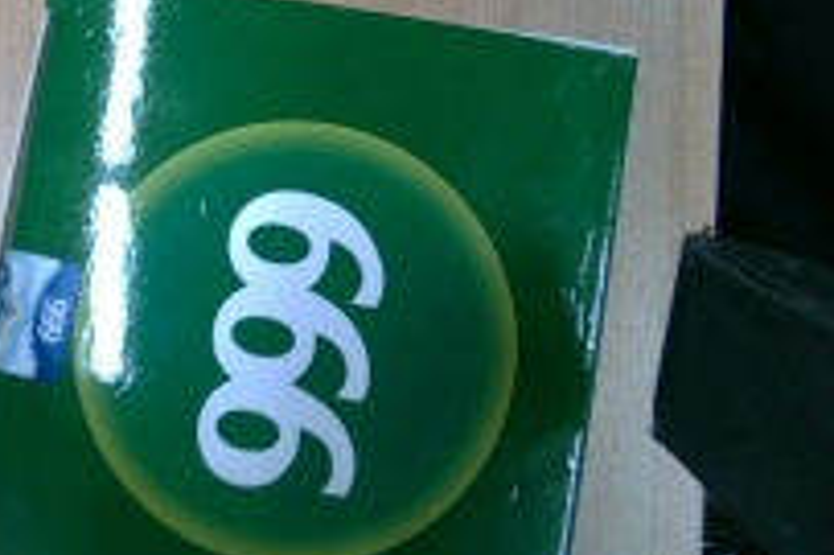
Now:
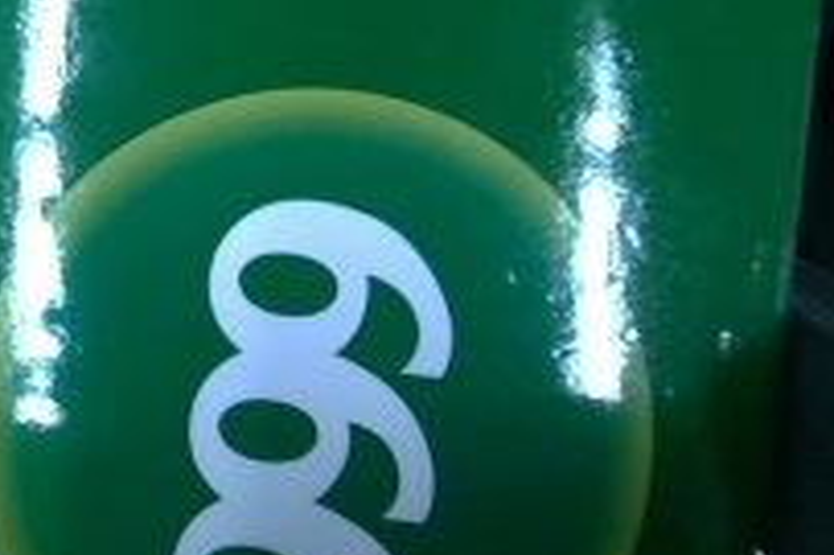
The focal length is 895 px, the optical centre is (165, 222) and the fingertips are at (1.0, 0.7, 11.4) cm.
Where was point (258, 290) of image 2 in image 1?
[259, 247]
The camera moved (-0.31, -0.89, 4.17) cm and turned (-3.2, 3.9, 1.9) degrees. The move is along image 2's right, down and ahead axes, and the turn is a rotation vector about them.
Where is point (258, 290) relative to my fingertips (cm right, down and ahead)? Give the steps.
In image 1: (259, 247)
Lens distortion: small
With the camera's turn undone = (259, 247) rotated by (3.2, -3.9, -1.9) degrees = (198, 195)
Parallax in y = 195 - 290 = -95 px
Pixels from centre = 195 - 222 = -27 px
Depth = (focal length * move down - pixels from centre * move ahead) / parallax = (895 * (-0.89) - (-27) * 4.17) / (-95) = (-796.55 - (-112.59)) / (-95) = -683.96 / (-95) = 7.2 cm
Right of the camera = (x - centre x) * depth / focal length = (258 - 165) * 7.2 / 895 = 0.7 cm
Down from the camera = (y - centre y) * depth / focal length = (290 - 222) * 7.2 / 895 = 0.5 cm
From the fingertips = (right, down, depth) - fingertips = (0.7, 0.5, 7.2) - (1.0, 0.7, 11.4) = (-0.3, -0.2, -4.2) cm
Between the fingers? maybe
